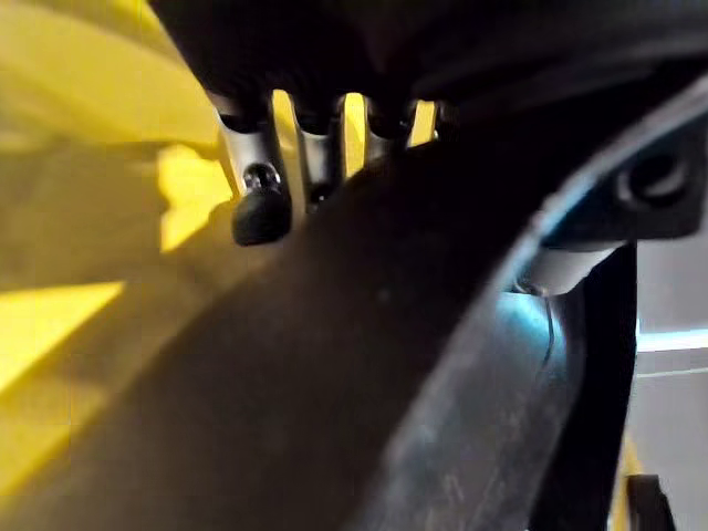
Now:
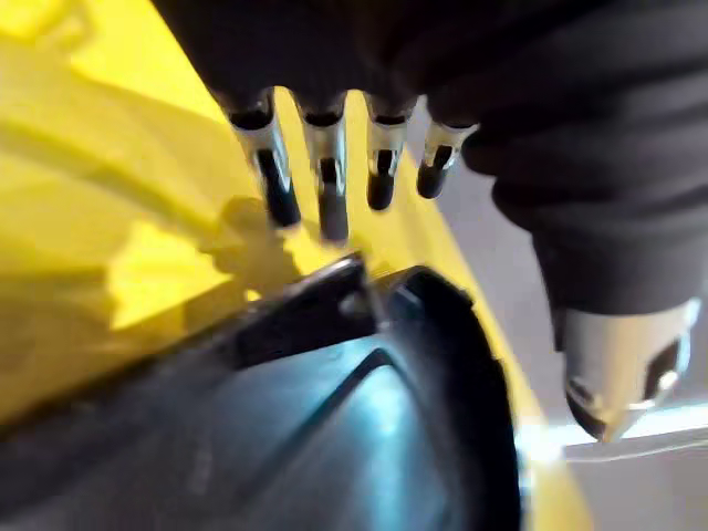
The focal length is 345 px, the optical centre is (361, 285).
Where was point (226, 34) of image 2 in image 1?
on the gripper
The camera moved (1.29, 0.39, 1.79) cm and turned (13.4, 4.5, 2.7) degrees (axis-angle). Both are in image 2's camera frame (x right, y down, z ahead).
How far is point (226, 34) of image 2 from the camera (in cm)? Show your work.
Match in image 1: it moves with the camera, so can't triangulate
Depth by eye ~ 6.7 cm
